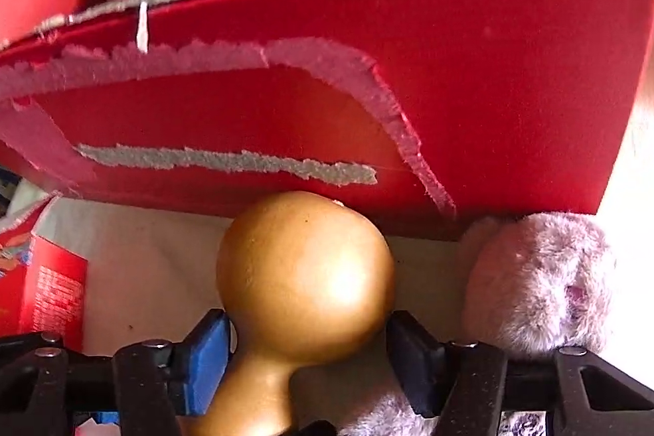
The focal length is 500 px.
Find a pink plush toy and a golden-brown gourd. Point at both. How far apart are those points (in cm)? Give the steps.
Pink plush toy: pixel (542, 287), depth ≈ 10.8 cm
Golden-brown gourd: pixel (307, 280), depth ≈ 11.8 cm
Gap across the image ≈ 5.6 cm
Depth gap = 11.8 − 10.8 = 1.0 cm
Straight-line distance = √(gap across the image² + depth gap²) = √(5.6² + 1.0²) = 5.7 cm
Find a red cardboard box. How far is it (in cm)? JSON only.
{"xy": [443, 87], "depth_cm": 9.5}
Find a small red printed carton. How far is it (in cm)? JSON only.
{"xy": [18, 287], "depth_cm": 19.4}
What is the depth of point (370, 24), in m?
0.08
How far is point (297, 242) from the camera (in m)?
0.12
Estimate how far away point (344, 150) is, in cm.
12.8
